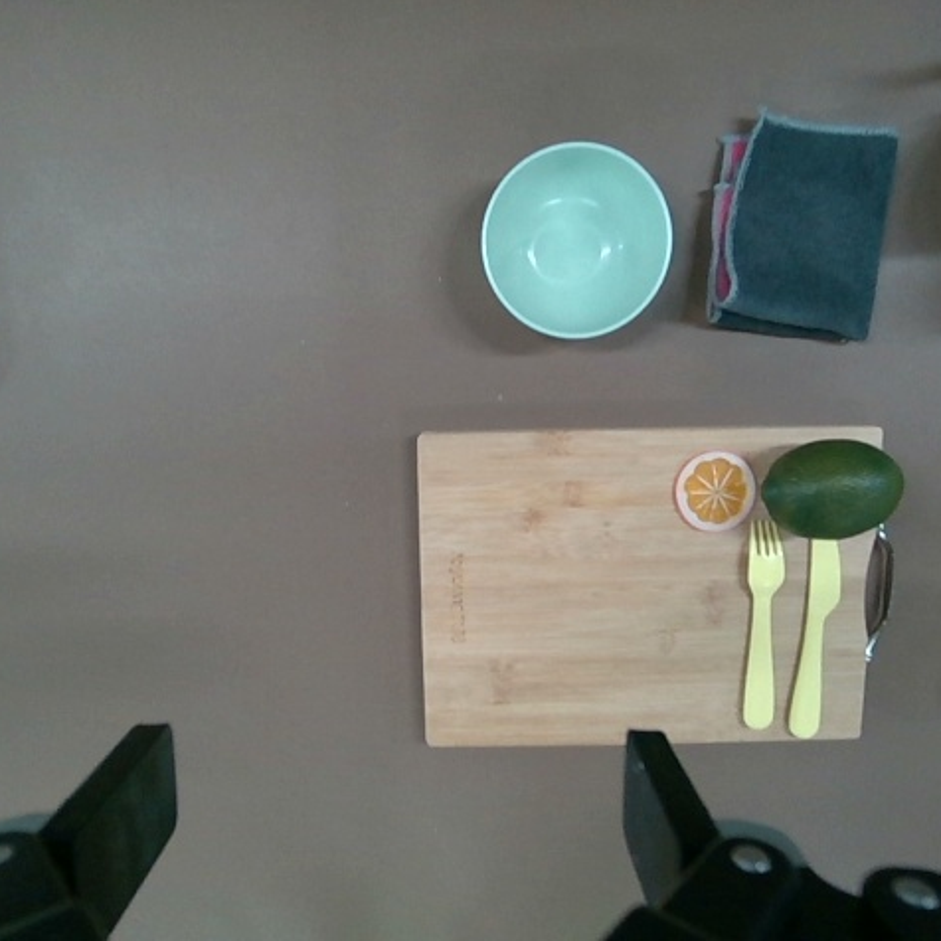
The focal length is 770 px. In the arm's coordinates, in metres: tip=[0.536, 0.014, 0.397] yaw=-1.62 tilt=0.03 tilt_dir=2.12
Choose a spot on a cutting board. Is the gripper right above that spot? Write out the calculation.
Cutting board: at (586, 619)
Where the gripper would land: (450, 481)
Gap right in the image: about 0.097 m
Gap up in the image: about -0.104 m
Image right, in the arm's axes = (cos(yaw), sin(yaw)) = (cos(-1.62), sin(-1.62)) = (-0.049, -0.999)
Image up, in the arm's axes = (-sin(yaw), cos(yaw)) = (0.999, -0.049)
Move = gap right * image right + gap up * image up = 0.097 * (-0.049, -0.999) + (-0.104) * (0.999, -0.049) = (-0.109, -0.092) m
Goal = tip + move = (0.536, 0.014) + (-0.109, -0.092) = (0.427, -0.078) m
Length of the move = sqrt((-0.109)^2 + (-0.092)^2) = 0.143 m
Lined up (within 0.02 m)? 0.143 >= 0.02, so no
